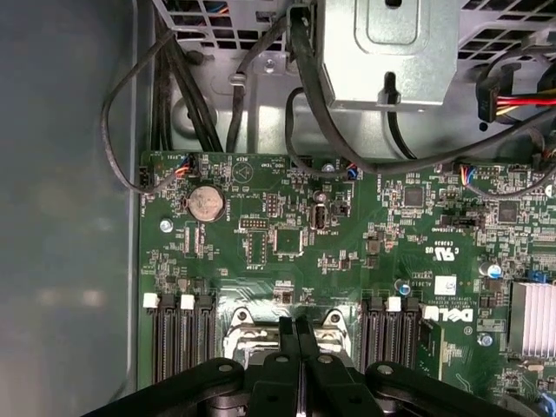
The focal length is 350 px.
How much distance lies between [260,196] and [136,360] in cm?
12.6

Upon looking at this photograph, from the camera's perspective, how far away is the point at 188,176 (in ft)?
0.677

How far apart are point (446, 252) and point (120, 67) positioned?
214mm

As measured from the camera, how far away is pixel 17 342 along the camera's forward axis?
0.367ft

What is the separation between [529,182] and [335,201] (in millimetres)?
121

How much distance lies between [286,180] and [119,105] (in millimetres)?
99

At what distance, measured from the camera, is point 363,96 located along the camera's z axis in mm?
123

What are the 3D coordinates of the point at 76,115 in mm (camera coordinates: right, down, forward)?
(-84, -42, 143)

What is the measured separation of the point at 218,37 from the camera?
0.195 meters

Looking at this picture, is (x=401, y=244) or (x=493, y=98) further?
(x=401, y=244)

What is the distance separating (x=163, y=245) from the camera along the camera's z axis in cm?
20.8

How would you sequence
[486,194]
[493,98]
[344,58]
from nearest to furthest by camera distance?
[344,58], [493,98], [486,194]

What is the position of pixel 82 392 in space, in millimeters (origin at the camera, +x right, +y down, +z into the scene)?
(-87, 80, 154)

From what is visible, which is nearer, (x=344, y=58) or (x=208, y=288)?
(x=344, y=58)

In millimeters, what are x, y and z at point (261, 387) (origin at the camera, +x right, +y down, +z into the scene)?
(-4, 46, 91)

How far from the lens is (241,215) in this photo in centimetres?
20.8

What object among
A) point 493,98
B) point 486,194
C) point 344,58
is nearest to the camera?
point 344,58

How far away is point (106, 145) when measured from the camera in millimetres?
163

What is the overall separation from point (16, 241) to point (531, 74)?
0.287 metres

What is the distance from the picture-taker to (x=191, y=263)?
0.208 meters

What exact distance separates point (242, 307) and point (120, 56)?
0.155 metres

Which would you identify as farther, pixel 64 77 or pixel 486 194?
pixel 486 194

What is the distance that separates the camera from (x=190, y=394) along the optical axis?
0.306 feet
